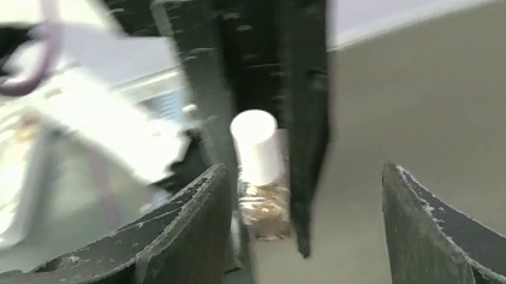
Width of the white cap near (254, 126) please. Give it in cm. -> Around 1.6 cm
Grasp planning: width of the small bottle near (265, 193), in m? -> Around 0.019 m
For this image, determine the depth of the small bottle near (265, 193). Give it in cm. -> Around 19.9 cm
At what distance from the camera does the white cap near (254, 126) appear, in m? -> Around 0.179 m
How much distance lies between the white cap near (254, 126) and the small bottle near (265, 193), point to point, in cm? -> Around 3.5 cm
